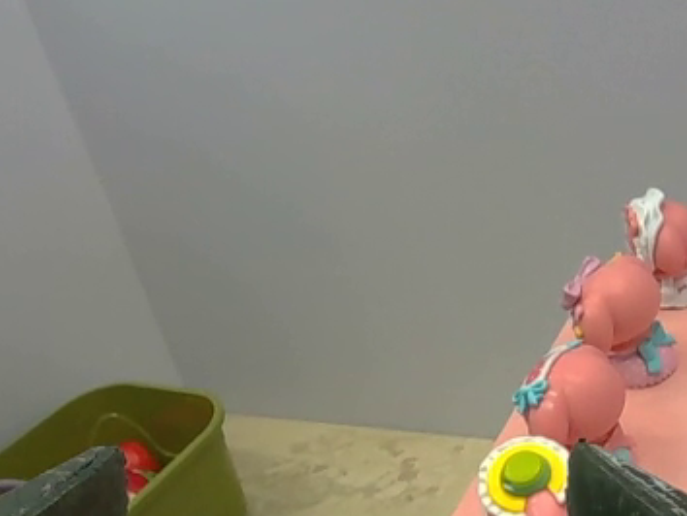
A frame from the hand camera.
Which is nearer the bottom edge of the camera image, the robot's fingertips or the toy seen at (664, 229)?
The robot's fingertips are nearer the bottom of the camera image than the toy seen at (664, 229).
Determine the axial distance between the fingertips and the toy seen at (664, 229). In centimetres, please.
About 22.3 cm, forward only.
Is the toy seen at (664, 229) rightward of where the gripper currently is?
yes
